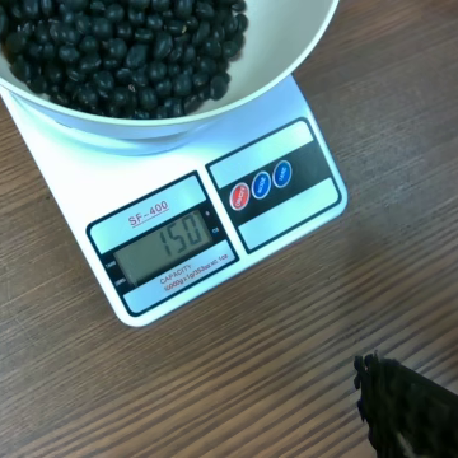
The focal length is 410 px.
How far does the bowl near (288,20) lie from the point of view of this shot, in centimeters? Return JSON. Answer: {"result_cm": 18.5}
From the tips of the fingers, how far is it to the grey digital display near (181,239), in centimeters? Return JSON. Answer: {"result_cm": 13.3}
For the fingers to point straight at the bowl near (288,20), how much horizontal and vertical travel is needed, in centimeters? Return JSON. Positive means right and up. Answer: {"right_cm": 5.0, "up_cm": 7.5}
